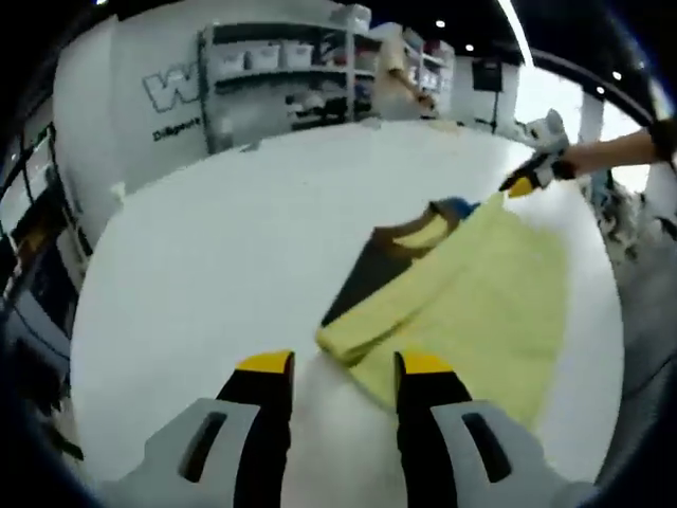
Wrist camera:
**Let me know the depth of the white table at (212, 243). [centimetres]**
Looks like 26.2cm.

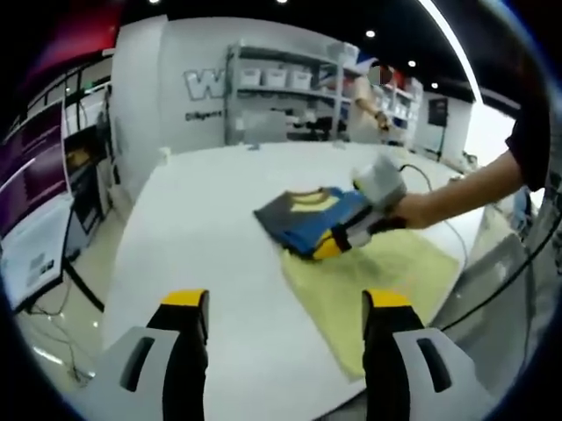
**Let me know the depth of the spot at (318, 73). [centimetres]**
Looks like 257.6cm.

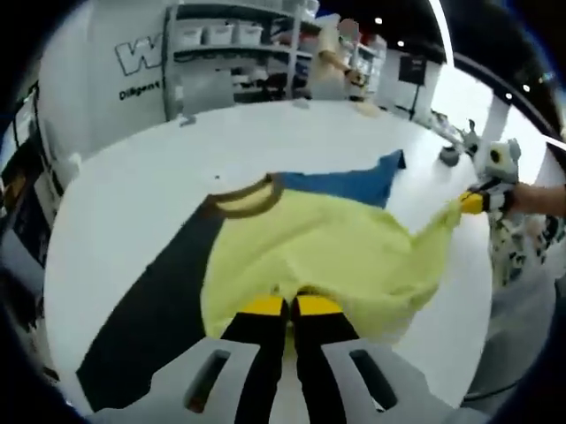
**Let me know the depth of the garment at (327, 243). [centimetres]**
Looks like 25.8cm.

